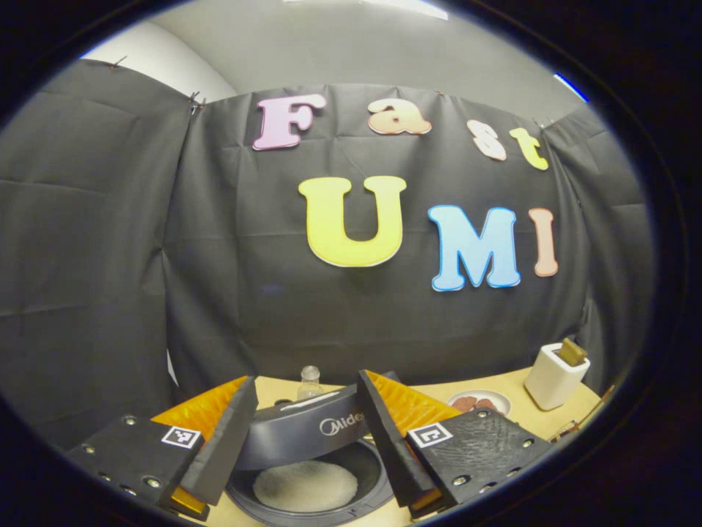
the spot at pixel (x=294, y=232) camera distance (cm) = 72.2
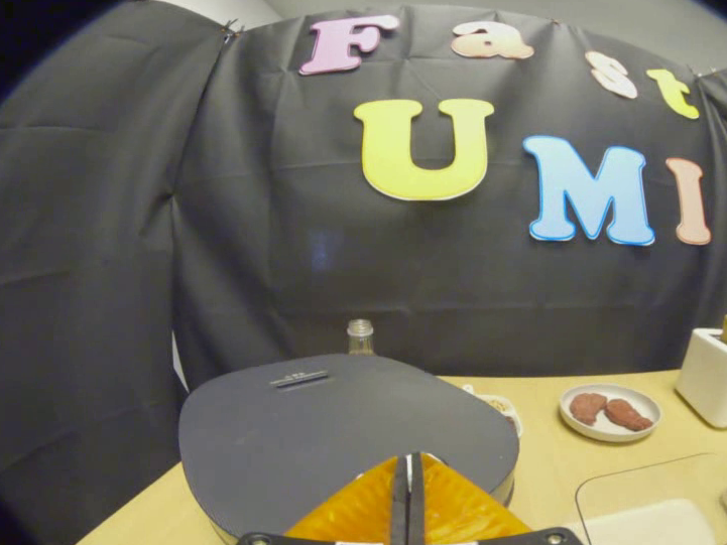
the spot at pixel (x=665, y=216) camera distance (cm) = 58.7
